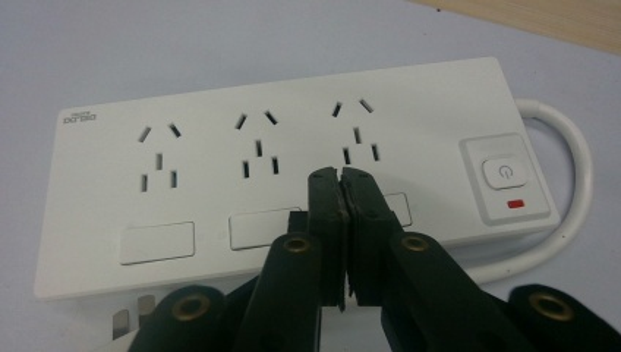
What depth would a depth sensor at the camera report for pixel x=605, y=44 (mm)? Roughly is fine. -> Approximately 213 millimeters.
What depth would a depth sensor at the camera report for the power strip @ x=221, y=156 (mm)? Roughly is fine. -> Approximately 139 millimeters.
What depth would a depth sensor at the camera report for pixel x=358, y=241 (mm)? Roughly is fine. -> Approximately 75 millimeters.
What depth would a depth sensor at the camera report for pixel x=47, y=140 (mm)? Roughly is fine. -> Approximately 170 millimeters.
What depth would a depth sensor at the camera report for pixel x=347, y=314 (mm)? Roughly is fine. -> Approximately 140 millimeters.
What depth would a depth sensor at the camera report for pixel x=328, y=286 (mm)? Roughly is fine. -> Approximately 78 millimeters.
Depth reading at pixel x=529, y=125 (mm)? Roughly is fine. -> Approximately 169 millimeters.
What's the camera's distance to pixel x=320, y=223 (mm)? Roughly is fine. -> Approximately 77 millimeters.
